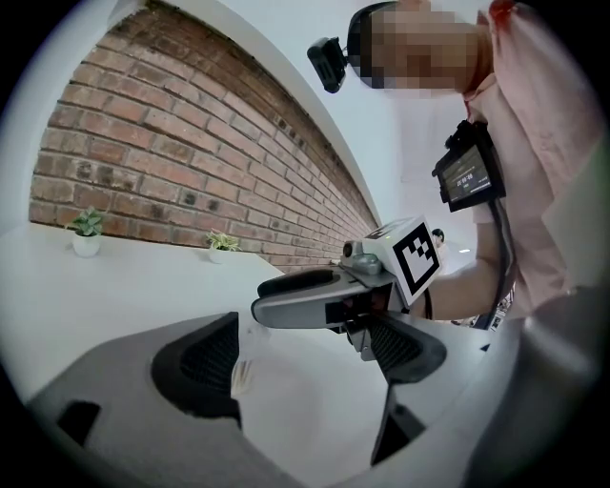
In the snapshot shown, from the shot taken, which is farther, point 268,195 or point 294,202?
point 294,202

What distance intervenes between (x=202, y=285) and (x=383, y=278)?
311 mm

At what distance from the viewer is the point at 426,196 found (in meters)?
2.69

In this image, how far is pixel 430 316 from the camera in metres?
0.13

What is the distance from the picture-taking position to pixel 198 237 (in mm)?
403

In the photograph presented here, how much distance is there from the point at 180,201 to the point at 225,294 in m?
0.30

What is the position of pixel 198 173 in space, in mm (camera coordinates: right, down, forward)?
(-310, -200, 345)

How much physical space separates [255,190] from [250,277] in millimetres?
331

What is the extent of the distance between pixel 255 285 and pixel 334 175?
2.781ft

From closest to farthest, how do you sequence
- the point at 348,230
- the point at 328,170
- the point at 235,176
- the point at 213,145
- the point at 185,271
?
the point at 185,271 < the point at 213,145 < the point at 235,176 < the point at 328,170 < the point at 348,230

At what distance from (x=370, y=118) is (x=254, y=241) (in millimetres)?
1108

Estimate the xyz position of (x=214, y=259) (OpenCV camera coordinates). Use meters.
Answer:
(-0.238, 0.048, 0.347)

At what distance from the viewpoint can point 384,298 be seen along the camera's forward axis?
0.406 feet

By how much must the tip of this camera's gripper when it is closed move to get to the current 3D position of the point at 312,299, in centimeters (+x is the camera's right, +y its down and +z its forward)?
(-0.1, -0.3, 0.9)

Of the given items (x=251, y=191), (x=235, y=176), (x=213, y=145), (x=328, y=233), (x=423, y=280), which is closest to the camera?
(x=423, y=280)

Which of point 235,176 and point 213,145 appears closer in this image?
point 213,145

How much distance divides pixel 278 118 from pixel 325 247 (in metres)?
0.87

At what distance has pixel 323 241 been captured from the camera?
1048mm

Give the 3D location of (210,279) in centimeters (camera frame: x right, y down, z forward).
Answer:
(-20.8, 8.4, 28.0)

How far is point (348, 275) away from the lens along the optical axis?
145 millimetres

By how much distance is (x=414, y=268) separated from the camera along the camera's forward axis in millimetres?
124

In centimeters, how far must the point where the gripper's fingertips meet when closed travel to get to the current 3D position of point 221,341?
7.7

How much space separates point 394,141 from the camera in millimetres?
1482

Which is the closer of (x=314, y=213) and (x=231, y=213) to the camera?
(x=231, y=213)

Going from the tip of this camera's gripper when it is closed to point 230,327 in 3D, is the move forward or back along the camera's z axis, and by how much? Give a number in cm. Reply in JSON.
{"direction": "back", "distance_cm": 5.7}

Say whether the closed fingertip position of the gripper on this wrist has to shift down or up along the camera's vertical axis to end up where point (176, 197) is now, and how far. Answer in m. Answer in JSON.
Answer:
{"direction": "up", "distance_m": 0.178}

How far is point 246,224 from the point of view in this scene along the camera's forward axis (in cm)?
53.0
